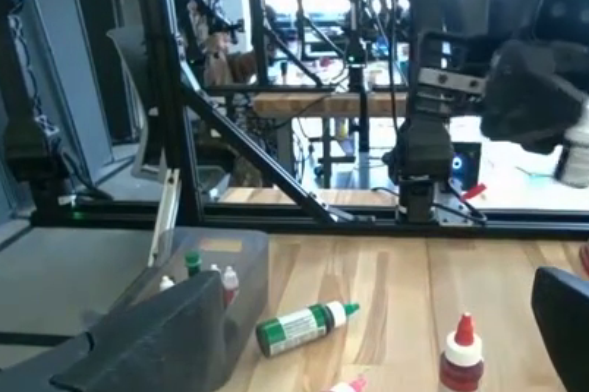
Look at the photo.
If tape were laid horizontally from the left edge of the picture, which would it reach only using more tape, the white bottle seen at (586, 136) or the tiny red-capped bottle seen at (462, 357)?
the white bottle
From the camera's perspective, should a hand pushing the tiny red-capped bottle seen at (462, 357) sideways away from the gripper start on its right or left side?
left
If you kept only the pixel columns with index below width / 2, would the white bottle seen at (586, 136) still be visible?
no
Does reaching the white bottle seen at (586, 136) with the camera take a longer move than reaching the tiny red-capped bottle seen at (462, 357)?
no
